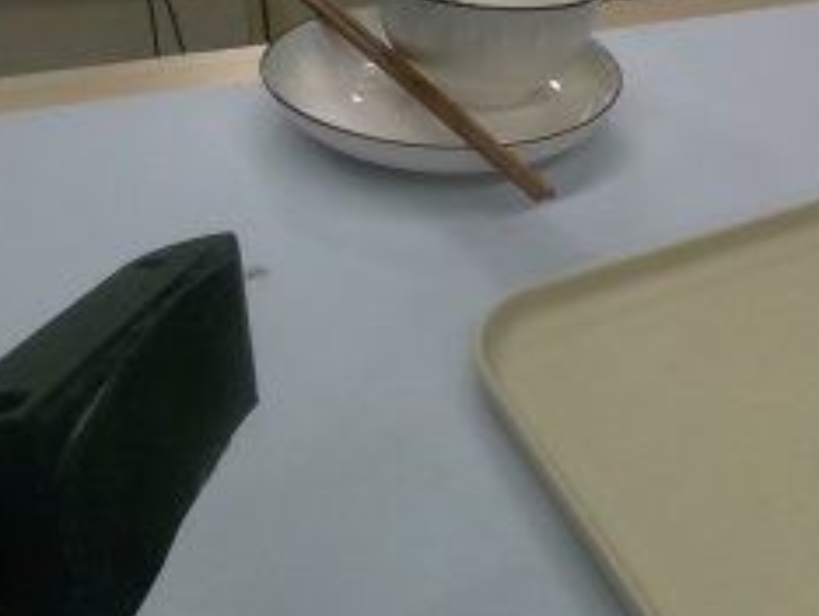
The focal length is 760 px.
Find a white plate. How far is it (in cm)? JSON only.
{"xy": [337, 96], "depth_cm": 40.0}
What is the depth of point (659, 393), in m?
0.249
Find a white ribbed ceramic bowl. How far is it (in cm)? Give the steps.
Location: (488, 36)
Endpoints: (383, 26), (593, 26)
Span in pixels = 593 - 383 = 210 px
Real span: about 10.1 cm
Depth = focal length * real span / span in pixels = 760 * 10.1 / 210 = 36.6 cm
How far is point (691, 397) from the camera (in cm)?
24.9
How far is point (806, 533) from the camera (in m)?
0.211
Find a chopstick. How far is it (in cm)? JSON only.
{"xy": [376, 47], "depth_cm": 38.2}
